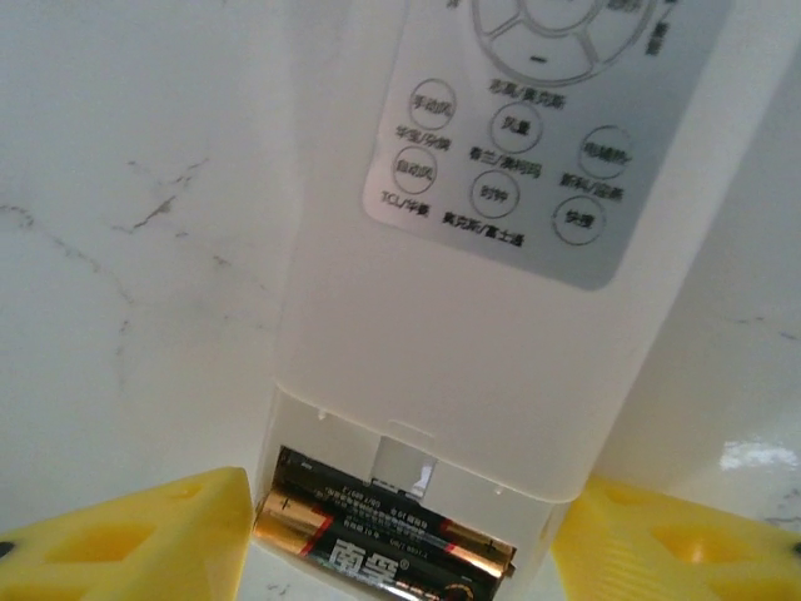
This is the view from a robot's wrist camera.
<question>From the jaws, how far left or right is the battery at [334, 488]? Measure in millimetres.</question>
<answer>12 left</answer>
